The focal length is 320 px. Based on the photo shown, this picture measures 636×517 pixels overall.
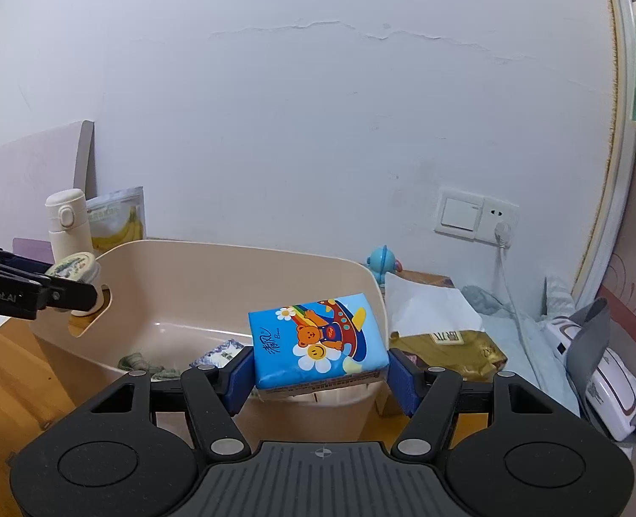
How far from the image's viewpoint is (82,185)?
58.8cm

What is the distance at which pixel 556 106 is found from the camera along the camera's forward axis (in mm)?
441

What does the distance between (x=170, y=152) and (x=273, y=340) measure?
1.974 feet

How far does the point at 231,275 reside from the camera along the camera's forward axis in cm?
35.3

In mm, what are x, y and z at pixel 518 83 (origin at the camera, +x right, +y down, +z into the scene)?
(374, -340, 442)

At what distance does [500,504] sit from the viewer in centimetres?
3.4

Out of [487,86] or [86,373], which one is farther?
[487,86]

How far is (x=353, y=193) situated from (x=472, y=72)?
0.33 metres

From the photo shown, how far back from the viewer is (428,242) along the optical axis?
1.948 ft

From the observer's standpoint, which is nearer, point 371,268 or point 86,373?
point 86,373

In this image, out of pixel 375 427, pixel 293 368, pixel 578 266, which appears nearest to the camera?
pixel 293 368

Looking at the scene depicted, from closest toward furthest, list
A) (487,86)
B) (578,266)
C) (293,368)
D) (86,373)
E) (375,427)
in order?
(293,368) → (86,373) → (375,427) → (487,86) → (578,266)

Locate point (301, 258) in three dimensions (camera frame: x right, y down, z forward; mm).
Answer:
(-17, 0, 339)

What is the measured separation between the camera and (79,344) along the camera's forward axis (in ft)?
0.80

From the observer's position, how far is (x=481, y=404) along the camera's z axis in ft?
0.26

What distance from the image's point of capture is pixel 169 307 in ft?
1.23

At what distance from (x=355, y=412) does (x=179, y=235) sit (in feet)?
2.00

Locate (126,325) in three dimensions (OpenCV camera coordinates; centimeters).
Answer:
(-23.6, 7.9, 33.3)

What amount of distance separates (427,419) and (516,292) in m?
0.68

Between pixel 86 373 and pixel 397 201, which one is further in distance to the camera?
pixel 397 201

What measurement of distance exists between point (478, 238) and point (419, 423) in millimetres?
591

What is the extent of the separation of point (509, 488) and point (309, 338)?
100 mm

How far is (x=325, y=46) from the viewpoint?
477 mm
